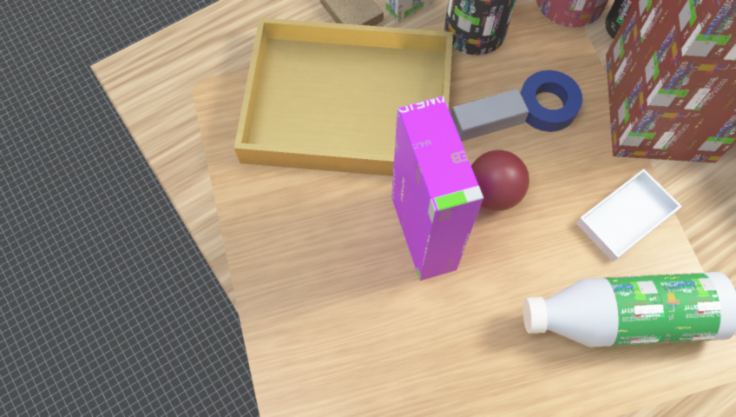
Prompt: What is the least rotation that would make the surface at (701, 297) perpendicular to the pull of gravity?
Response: approximately 1 degree

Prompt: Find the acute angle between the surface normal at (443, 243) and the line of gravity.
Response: approximately 90 degrees

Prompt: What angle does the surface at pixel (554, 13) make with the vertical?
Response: approximately 0 degrees

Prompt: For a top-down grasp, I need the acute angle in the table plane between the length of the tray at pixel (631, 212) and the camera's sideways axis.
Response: approximately 37 degrees

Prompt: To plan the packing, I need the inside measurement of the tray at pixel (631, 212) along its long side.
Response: approximately 8.0 centimeters

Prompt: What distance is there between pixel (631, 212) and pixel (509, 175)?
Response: approximately 13.7 centimeters

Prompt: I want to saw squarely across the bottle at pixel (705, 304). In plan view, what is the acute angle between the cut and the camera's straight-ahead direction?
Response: approximately 3 degrees

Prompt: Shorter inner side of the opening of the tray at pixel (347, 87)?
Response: approximately 14.0 centimeters

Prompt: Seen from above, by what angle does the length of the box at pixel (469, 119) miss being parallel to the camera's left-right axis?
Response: approximately 18 degrees

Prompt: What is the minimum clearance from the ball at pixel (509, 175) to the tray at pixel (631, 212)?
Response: approximately 5.6 centimeters

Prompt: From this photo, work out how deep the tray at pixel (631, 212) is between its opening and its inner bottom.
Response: approximately 1.3 centimeters

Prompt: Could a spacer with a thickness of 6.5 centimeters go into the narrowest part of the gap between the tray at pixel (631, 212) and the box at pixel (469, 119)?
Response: yes

